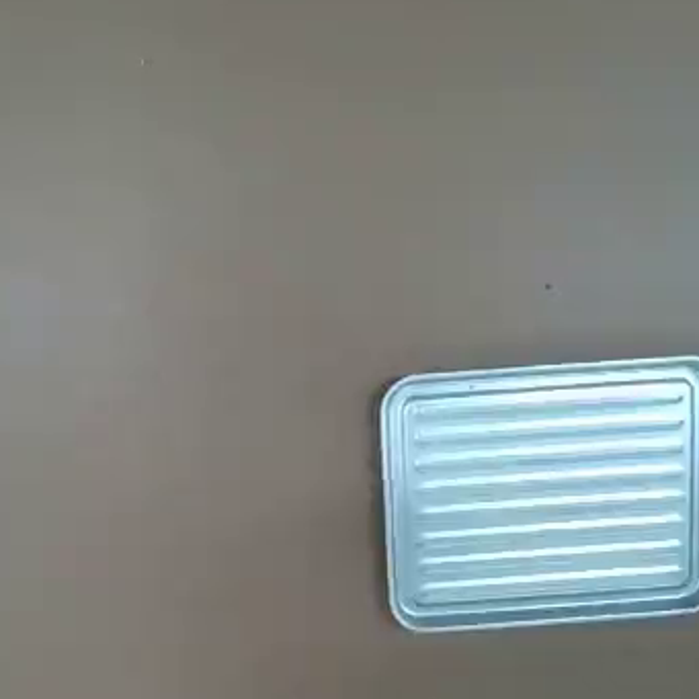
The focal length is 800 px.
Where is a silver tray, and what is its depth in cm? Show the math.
Pixel: (556, 492)
Opposite edges: (549, 368), (565, 619)
Apparent size = sqrt((565 - 549)^2 + (619 - 368)^2) = 252 px
Physical size: about 19.5 cm
Distance from the camera = focal length * physical size / apparent size = 800 * 19.5 / 252 = 61.9 cm
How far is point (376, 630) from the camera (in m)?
0.626
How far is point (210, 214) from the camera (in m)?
0.581
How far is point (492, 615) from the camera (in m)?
0.615
